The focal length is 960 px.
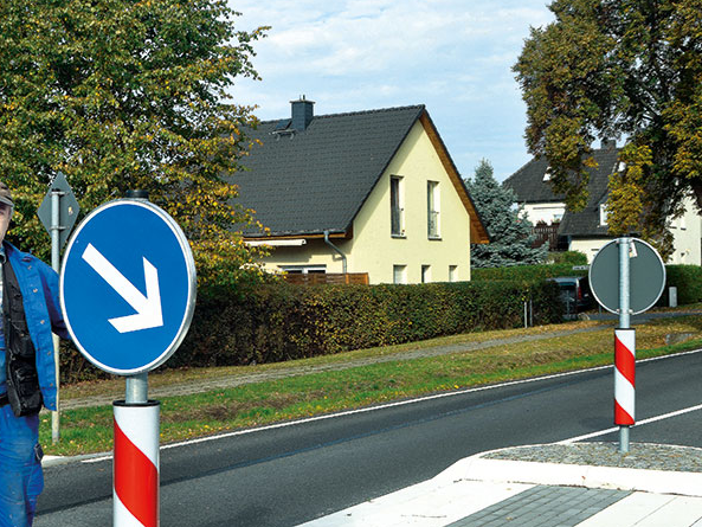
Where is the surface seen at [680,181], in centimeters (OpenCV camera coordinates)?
(1092, -271, 3239)

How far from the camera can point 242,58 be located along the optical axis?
1935 centimetres

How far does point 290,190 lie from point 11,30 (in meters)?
17.5

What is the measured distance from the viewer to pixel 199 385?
1748 cm

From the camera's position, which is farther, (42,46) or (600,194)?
(600,194)

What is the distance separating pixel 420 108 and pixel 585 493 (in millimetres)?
29965

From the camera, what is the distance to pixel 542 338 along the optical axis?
1086 inches

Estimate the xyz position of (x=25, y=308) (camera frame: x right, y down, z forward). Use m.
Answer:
(-1.39, 0.19, 4.07)

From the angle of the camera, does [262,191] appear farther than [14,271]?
Yes

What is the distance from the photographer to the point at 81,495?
7907mm

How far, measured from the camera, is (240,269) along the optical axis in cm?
2042

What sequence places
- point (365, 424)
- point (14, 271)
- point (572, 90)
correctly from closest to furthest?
1. point (14, 271)
2. point (365, 424)
3. point (572, 90)

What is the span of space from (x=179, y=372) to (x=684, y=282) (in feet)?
135

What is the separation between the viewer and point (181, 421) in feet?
42.7

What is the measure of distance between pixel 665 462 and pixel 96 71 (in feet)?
44.1

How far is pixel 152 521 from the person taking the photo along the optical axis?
3.26 meters

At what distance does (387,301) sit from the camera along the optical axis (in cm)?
2742

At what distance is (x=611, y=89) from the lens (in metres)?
28.2

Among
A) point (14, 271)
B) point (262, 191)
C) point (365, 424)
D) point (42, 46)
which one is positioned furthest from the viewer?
point (262, 191)

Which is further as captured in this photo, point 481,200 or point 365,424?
point 481,200

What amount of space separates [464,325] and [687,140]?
891 cm

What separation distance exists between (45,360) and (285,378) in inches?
567

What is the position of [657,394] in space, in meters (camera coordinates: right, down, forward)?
(4.64, 1.99, 14.77)
